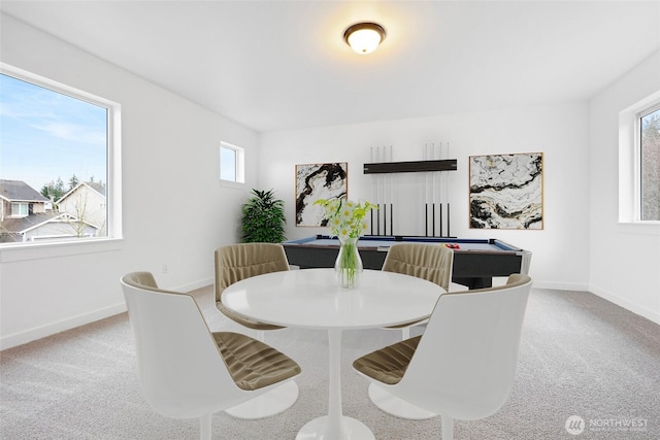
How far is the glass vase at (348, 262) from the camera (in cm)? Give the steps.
Opposite edges: (349, 237), (348, 288)
Physical size ≈ 25.6 cm
Size in pixels = √((349 - 348)² + (288 - 237)²) = 51 px
Focal length ≈ 320 px
Depth = focal length × physical size / size in pixels = 320 × 25.6 / 51 = 160.6 cm
